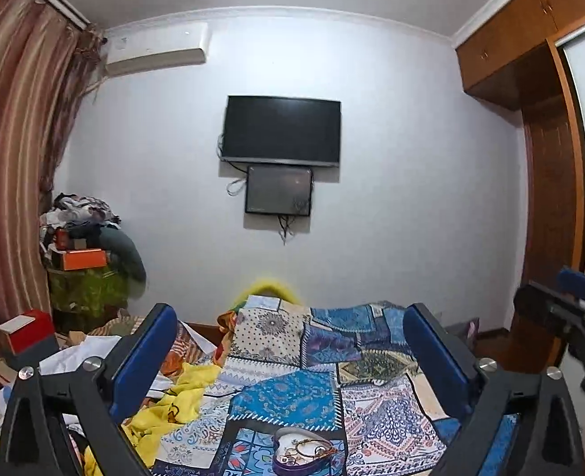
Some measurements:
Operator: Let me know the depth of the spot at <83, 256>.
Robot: 1.20 m.
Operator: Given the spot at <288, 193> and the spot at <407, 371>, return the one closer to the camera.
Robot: The spot at <407, 371>.
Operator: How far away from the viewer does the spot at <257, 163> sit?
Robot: 1.62 m.
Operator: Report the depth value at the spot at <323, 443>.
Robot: 0.36 m.
